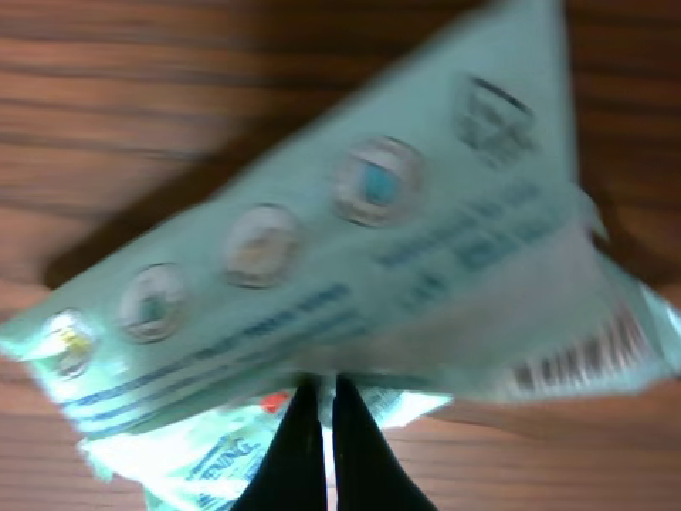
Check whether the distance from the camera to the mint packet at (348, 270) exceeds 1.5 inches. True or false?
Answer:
True
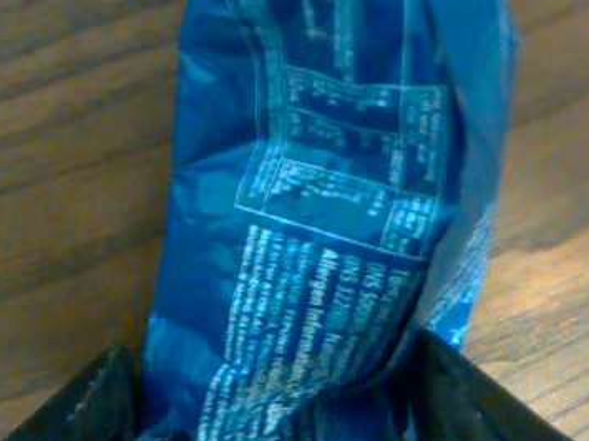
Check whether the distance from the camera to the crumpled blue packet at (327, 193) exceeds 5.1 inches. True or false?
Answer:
False
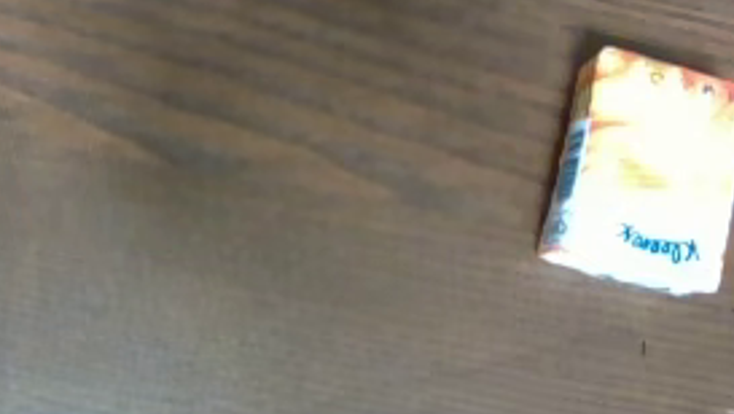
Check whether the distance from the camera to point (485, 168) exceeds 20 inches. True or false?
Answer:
False
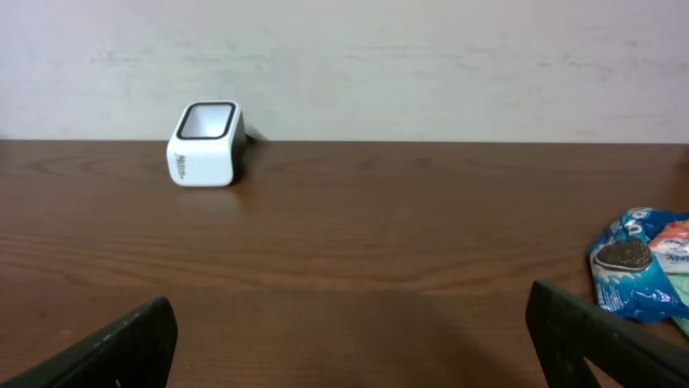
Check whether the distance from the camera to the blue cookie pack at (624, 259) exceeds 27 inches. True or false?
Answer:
False
